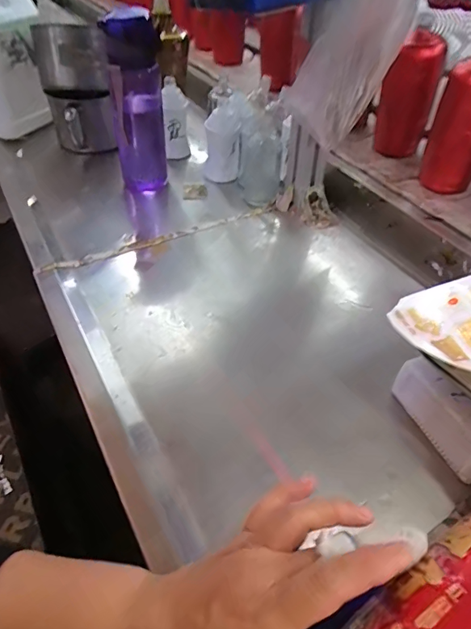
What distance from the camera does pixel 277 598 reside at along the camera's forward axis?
8.10 inches

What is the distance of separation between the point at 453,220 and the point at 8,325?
1548 millimetres

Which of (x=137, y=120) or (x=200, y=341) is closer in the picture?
(x=200, y=341)

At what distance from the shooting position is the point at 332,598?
0.200 m

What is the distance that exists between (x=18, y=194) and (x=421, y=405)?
30.44 inches

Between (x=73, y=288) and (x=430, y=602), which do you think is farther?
(x=73, y=288)

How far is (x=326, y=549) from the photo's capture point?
219mm

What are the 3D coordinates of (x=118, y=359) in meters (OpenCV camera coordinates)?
(-0.123, 0.048, 0.438)

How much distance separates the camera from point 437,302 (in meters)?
0.396

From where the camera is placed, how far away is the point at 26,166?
0.761 metres

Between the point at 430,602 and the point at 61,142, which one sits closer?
the point at 430,602

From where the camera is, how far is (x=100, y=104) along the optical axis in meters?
0.713

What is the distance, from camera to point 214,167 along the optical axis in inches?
27.49

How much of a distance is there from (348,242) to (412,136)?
0.822 ft

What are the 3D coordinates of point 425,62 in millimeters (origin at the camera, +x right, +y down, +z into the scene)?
(276, -365, 620)

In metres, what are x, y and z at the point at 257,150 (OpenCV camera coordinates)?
(0.034, -0.243, 0.632)

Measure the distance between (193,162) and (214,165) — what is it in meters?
0.081

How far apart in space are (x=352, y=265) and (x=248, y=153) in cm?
24.9

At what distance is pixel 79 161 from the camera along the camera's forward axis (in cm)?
78.6

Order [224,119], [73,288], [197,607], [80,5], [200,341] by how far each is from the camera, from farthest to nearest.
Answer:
[80,5]
[224,119]
[73,288]
[200,341]
[197,607]

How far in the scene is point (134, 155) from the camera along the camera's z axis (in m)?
0.612

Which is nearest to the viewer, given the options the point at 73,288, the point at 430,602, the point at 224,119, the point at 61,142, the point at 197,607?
the point at 430,602

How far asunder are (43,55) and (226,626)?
76.2 cm
